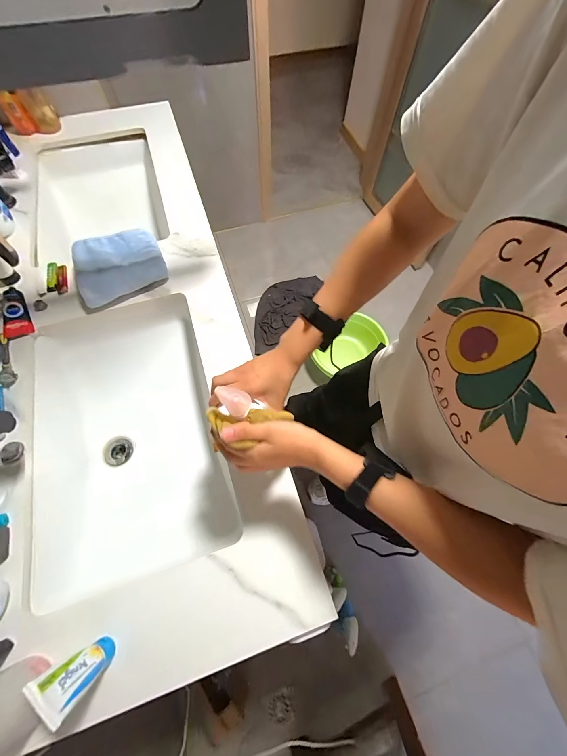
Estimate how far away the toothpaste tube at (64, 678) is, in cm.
35.9
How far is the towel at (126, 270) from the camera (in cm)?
66.2
